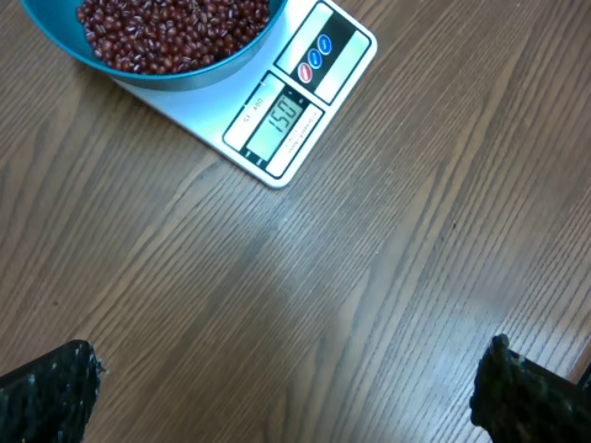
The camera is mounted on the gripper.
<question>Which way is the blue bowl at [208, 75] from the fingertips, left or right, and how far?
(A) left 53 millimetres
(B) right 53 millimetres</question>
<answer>(A)</answer>
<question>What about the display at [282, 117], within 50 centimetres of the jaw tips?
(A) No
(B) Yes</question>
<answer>(B)</answer>
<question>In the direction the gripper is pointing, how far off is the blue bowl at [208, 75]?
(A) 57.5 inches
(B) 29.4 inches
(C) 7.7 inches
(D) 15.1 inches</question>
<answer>(C)</answer>
